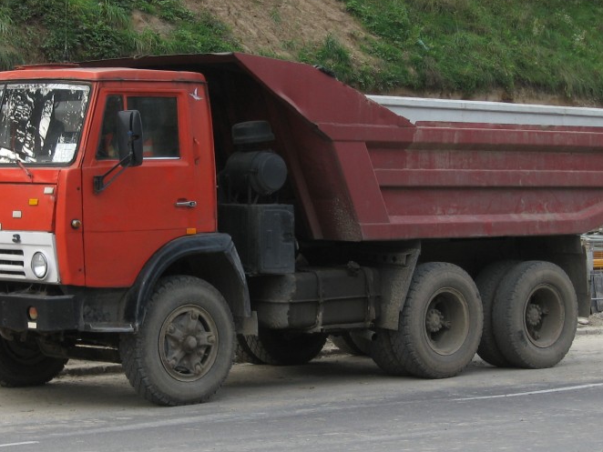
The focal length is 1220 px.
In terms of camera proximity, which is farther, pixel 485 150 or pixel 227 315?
pixel 485 150

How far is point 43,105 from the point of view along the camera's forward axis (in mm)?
9990

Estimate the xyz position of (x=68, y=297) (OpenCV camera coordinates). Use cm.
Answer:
(-182, 56, 949)

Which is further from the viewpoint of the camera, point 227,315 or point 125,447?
point 227,315

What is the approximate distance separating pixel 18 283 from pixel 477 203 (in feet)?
16.4

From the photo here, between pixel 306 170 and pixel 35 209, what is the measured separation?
2.89 metres

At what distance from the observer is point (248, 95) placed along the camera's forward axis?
11.2m

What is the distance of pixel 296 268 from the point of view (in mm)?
11625

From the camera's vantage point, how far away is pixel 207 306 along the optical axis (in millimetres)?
10397

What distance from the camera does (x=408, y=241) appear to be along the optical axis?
1222cm

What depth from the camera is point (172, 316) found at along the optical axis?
10190mm

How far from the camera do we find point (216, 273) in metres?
10.9

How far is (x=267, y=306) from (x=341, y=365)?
283cm

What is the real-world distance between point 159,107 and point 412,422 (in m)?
3.36

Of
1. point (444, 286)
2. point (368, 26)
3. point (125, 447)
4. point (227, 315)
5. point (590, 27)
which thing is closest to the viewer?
point (125, 447)

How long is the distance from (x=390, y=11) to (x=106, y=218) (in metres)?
19.8

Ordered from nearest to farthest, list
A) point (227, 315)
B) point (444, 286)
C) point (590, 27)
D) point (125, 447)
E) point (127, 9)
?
point (125, 447) < point (227, 315) < point (444, 286) < point (127, 9) < point (590, 27)

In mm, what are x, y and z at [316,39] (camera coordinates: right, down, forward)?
(313, -3917, 25665)

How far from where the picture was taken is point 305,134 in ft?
36.7

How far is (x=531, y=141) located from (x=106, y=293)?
17.3 feet

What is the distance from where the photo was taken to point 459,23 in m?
30.1

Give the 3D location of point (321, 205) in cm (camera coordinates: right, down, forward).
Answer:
(18, -19, 1153)

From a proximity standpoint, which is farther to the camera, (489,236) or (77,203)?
(489,236)
